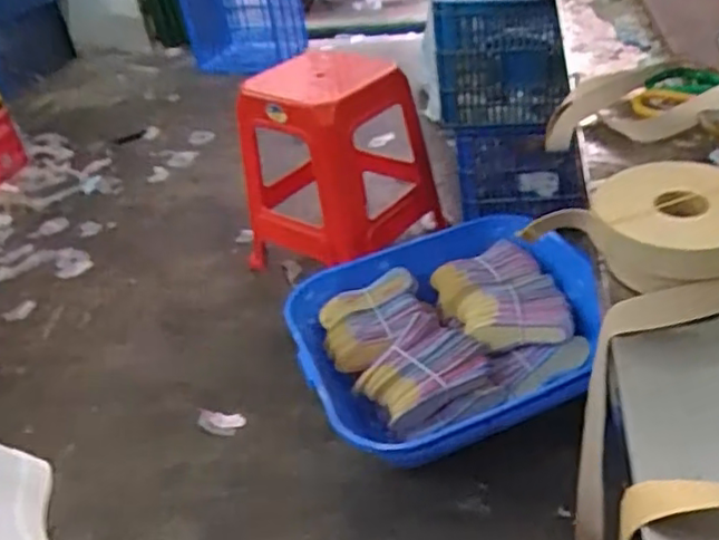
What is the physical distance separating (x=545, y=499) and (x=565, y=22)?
2.508ft

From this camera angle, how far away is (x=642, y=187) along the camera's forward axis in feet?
1.71

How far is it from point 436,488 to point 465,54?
952 mm

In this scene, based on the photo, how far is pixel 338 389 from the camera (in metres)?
1.41

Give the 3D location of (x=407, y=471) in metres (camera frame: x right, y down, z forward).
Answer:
(0.089, 0.358, 1.278)

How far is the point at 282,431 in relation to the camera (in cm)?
142.2

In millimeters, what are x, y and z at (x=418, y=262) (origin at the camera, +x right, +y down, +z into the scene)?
(138, -17, 1606)

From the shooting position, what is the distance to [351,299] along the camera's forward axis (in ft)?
4.92

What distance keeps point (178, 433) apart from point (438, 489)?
1.841 feet

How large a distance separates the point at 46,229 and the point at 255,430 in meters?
1.21

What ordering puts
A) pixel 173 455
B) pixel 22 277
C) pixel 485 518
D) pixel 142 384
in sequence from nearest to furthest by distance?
pixel 485 518 < pixel 173 455 < pixel 142 384 < pixel 22 277

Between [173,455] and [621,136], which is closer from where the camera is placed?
[621,136]

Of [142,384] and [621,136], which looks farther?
[142,384]

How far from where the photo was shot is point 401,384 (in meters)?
1.32

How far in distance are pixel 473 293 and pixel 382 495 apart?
43.2cm

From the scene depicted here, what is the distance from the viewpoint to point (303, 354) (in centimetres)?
134.1

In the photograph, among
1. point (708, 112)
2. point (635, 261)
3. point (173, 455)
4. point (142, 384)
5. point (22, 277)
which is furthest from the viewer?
point (22, 277)

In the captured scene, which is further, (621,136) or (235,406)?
(235,406)

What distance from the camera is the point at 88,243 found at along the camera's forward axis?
85.44 inches

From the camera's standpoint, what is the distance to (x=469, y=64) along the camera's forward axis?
159.4cm

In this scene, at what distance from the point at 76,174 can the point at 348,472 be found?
174.0cm

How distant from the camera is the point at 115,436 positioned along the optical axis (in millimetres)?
1528

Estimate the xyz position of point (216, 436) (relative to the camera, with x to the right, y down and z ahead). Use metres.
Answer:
(-0.276, 0.328, 1.465)
